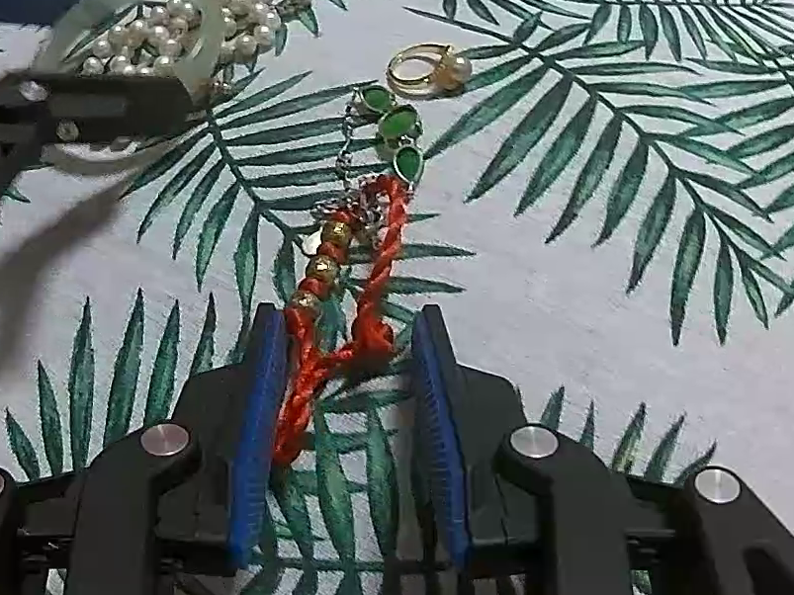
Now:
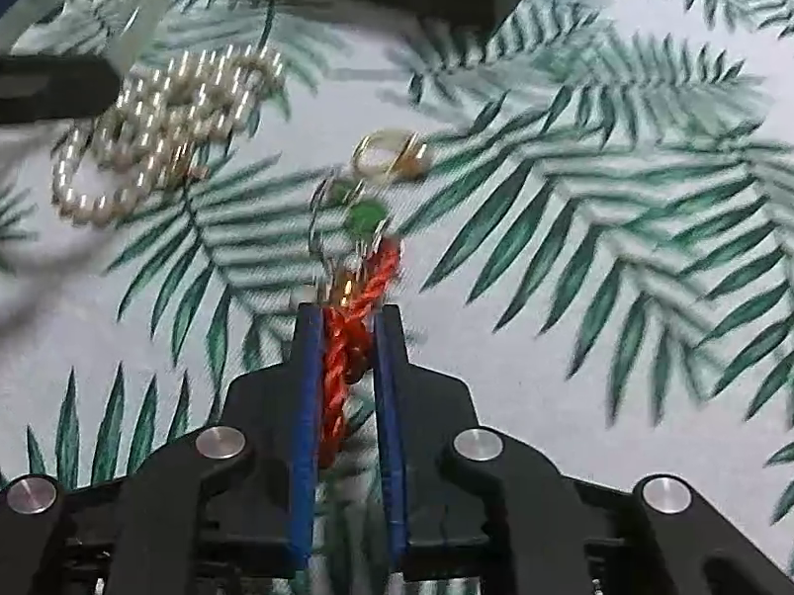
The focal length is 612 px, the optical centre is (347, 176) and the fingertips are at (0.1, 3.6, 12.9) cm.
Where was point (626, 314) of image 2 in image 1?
[683, 227]
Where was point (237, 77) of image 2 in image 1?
out of view
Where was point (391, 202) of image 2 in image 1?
[428, 114]
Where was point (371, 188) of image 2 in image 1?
[408, 101]
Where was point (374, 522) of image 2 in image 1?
[421, 457]
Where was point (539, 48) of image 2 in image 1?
out of view
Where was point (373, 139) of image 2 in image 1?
[407, 53]
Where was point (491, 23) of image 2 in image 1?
out of view
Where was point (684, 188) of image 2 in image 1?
[732, 103]
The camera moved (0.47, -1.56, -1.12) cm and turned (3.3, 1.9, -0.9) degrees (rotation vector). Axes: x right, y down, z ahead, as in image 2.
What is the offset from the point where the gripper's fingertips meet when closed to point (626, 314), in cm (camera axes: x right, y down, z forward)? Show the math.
In image 1: (683, 227)
Lens distortion: too large to triangulate
Depth by eye: about 15.3 cm
Right of the camera: about 7.7 cm
Down from the camera: about 3.8 cm
Offset = (right, down, depth) - fingertips = (7.7, 3.8, 15.3) - (0.1, 3.6, 12.9) = (7.6, 0.2, 2.4) cm
Is that point where the fingertips would close? no
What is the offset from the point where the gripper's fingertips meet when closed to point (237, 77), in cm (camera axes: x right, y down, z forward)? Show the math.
In image 1: out of view, so can't triangulate
Depth by eye: about 22.9 cm
Right of the camera = (x - centre x) * depth / focal length = (237 - 347) * 22.9 / 612 = -4.1 cm
Down from the camera = (y - centre y) * depth / focal length = (77 - 176) * 22.9 / 612 = -3.7 cm
Offset = (right, down, depth) - fingertips = (-4.1, -3.7, 22.9) - (0.1, 3.6, 12.9) = (-4.2, -7.3, 10.0) cm
Is that point where the fingertips would close? no
